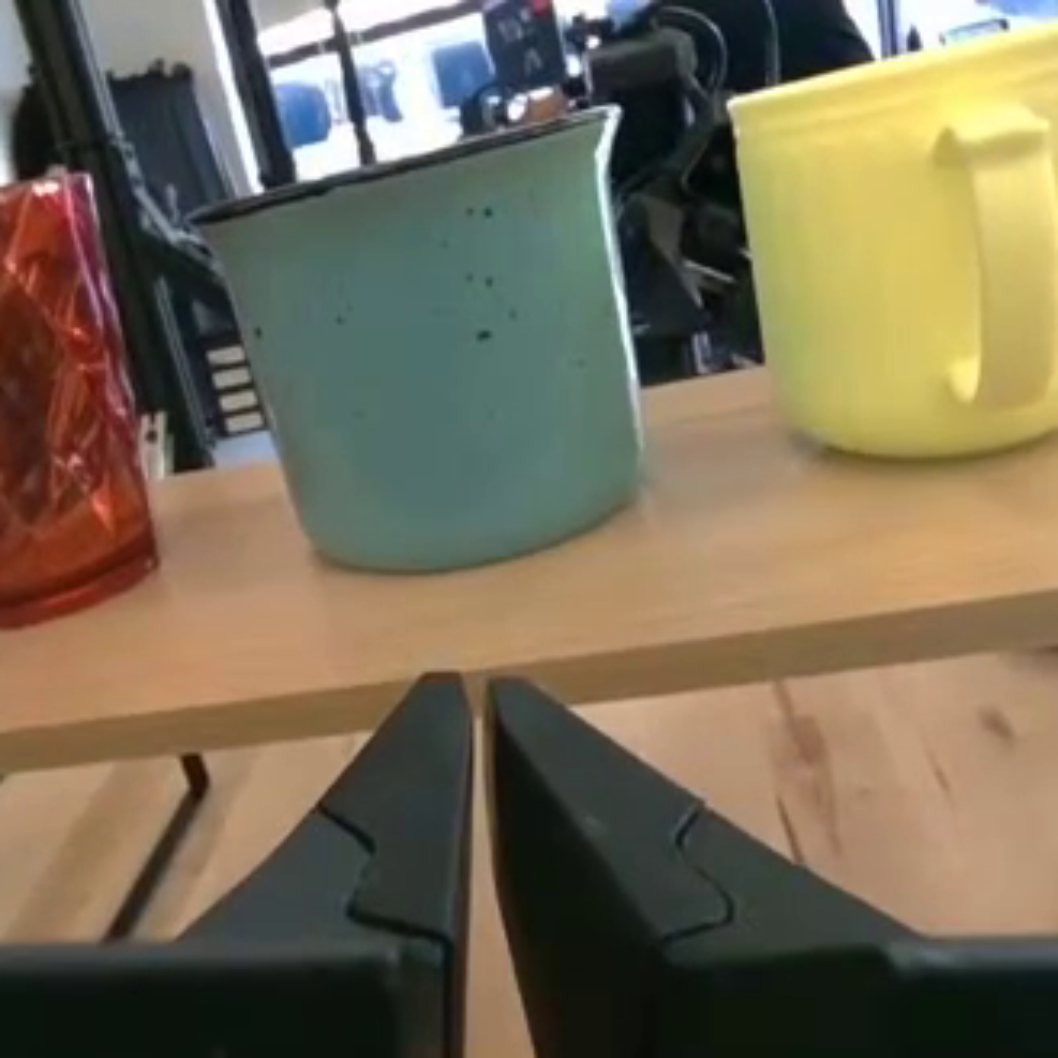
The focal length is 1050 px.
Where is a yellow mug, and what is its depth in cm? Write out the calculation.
Position in the image: (937, 162)
Endpoints: (927, 52), (983, 447)
Size in the image = √((983 - 927)² + (447 - 52)²) = 399 px
Real size ≈ 8.5 cm
Depth = focal length × real size / size in the image = 1050 × 8.5 / 399 = 22.4 cm
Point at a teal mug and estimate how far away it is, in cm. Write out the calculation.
Position in the image: (422, 268)
Endpoints: (404, 163), (507, 555)
Size in the image = √((507 - 404)² + (555 - 163)²) = 405 px
Real size ≈ 9.3 cm
Depth = focal length × real size / size in the image = 1050 × 9.3 / 405 = 24.1 cm
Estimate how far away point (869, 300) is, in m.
0.23
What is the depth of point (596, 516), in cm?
25.9
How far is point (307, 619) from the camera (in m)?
0.25
